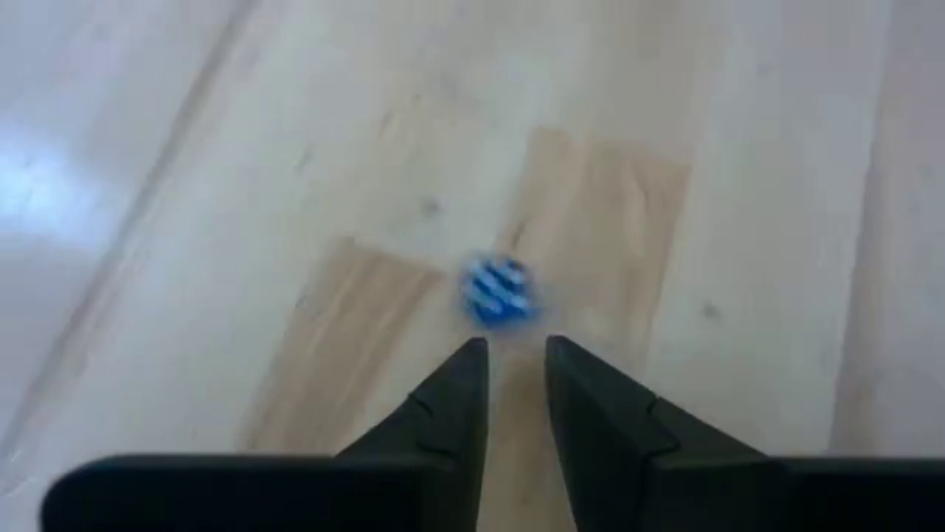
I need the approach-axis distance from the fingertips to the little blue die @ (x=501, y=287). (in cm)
0.7 centimeters.
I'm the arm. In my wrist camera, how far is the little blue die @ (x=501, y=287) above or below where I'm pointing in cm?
1.3 centimeters up.
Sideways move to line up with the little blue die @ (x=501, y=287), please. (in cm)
0.4 centimeters left.
